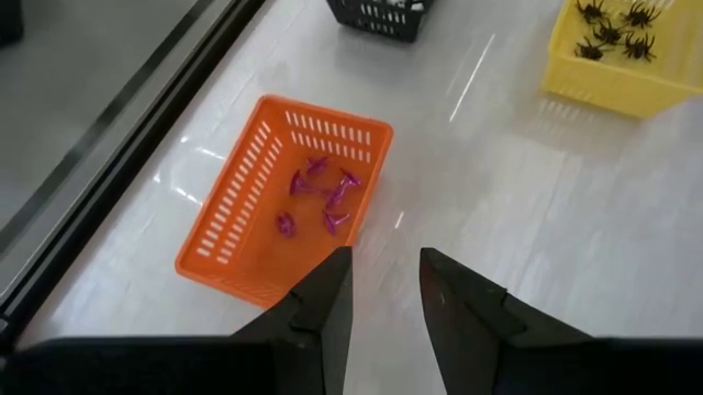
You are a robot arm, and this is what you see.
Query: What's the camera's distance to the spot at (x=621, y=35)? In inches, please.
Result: ~13.1 in
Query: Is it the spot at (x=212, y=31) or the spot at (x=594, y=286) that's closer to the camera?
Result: The spot at (x=594, y=286)
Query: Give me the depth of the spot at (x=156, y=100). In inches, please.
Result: ~13.8 in
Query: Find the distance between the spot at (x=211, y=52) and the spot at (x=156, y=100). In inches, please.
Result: ~3.0 in
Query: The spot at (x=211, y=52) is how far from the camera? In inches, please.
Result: ~14.7 in
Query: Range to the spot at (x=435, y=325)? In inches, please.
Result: ~3.5 in
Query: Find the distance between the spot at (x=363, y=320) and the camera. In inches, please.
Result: ~10.7 in
